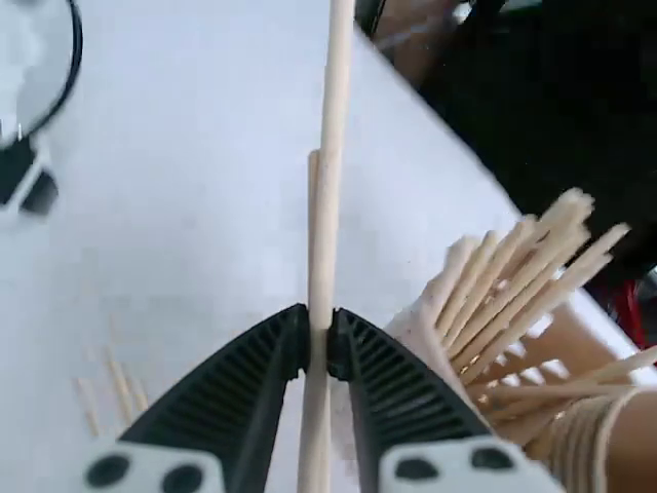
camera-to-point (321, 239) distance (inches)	5.1
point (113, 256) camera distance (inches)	11.7
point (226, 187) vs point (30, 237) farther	point (226, 187)
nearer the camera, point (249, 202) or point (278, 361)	point (278, 361)
